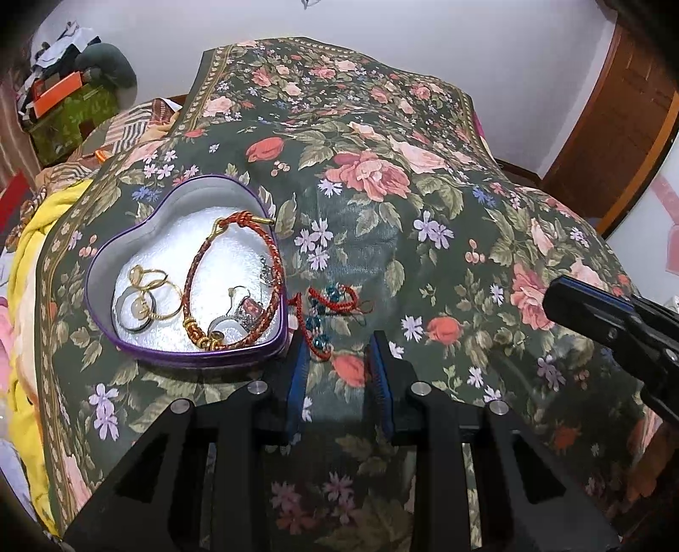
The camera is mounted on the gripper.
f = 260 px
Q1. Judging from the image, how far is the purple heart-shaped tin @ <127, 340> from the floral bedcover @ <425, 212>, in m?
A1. about 0.175m

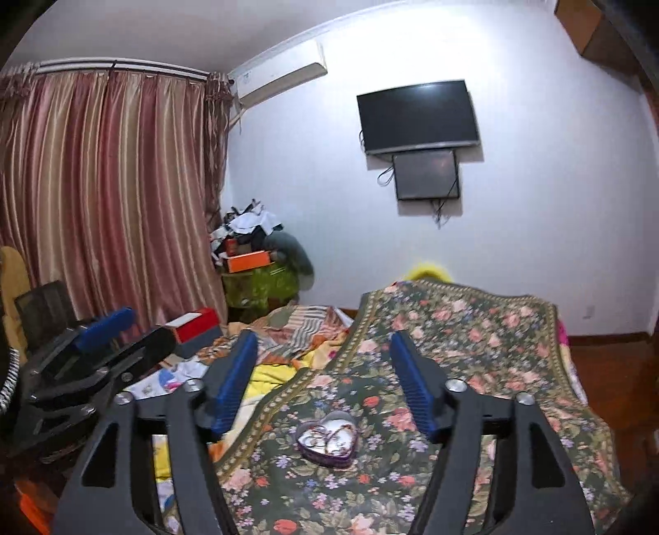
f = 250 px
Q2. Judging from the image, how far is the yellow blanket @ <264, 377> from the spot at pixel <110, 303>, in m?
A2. about 1.381m

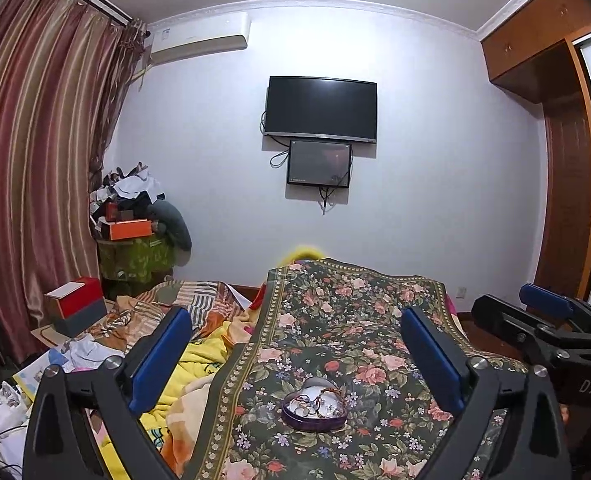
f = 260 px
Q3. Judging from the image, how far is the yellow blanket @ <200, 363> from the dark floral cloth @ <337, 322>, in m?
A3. about 0.437m

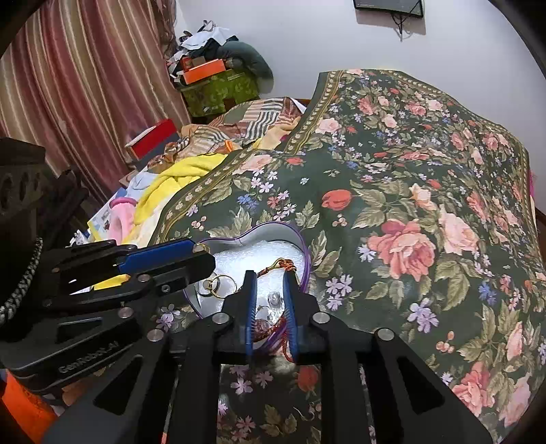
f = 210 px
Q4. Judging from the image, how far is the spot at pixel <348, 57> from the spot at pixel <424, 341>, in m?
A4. about 1.464m

